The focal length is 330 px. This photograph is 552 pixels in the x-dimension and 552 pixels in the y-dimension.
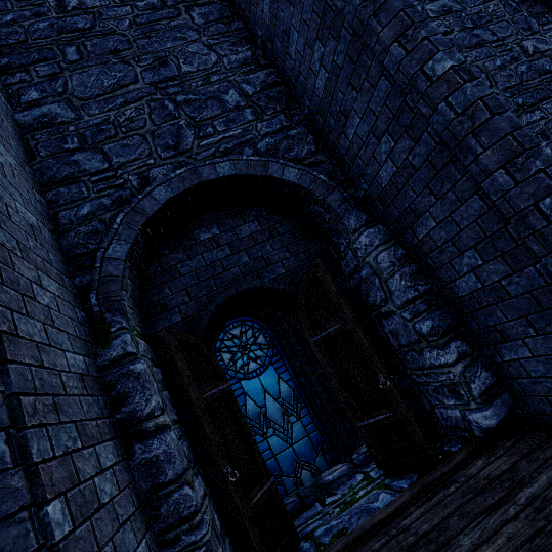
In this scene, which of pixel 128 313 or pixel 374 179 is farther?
pixel 374 179

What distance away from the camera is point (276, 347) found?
6.55 metres

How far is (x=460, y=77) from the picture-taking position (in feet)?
8.97

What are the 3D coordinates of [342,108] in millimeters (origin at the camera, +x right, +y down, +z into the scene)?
(809, -2038, 4001)

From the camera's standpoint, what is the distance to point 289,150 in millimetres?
4543

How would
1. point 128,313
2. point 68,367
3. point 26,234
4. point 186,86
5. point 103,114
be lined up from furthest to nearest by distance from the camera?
point 186,86
point 103,114
point 128,313
point 26,234
point 68,367

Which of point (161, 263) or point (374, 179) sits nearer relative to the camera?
point (374, 179)

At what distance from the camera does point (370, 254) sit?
13.1 ft

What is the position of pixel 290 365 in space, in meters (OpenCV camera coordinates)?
(0.28, 1.76, 6.46)

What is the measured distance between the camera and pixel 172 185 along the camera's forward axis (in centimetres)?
402

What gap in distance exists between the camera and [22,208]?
9.86 feet

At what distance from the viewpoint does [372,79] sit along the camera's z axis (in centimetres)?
341

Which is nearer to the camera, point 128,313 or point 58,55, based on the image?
point 128,313

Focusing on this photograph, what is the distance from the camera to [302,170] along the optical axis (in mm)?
4349

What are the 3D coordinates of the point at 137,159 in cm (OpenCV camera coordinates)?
(-177, -149, 419)

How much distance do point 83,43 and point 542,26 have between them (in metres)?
8.21

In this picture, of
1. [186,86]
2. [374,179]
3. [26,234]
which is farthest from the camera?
[186,86]

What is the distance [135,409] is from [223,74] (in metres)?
4.66

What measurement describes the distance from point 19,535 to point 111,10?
21.5 feet

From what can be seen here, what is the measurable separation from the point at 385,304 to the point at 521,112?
4.26 meters

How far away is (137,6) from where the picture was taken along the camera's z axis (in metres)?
5.19

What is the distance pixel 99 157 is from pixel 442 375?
4858 mm

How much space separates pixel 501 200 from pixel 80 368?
3.71 metres
